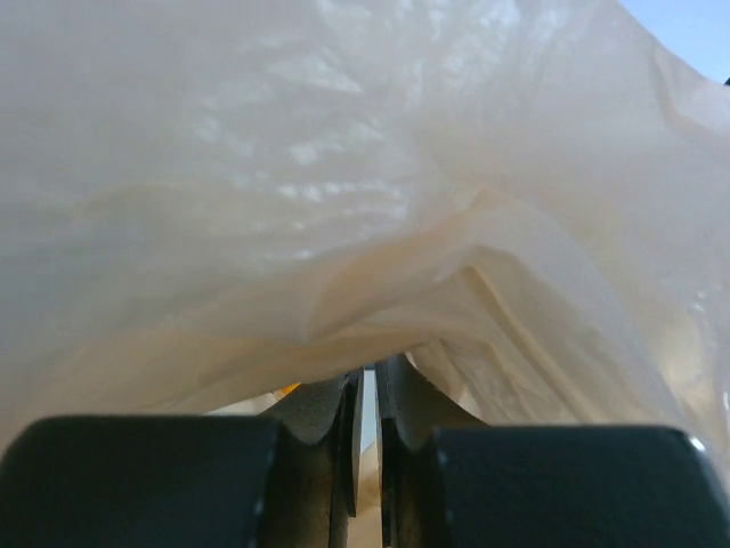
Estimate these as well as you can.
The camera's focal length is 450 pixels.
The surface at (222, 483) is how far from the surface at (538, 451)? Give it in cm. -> 1.8
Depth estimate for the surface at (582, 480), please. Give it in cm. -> 2.4
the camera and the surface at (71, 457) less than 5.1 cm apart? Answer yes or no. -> Yes
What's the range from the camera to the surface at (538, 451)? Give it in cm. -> 2.5
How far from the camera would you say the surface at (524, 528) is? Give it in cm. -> 2.3
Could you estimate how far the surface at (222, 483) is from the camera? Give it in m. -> 0.025
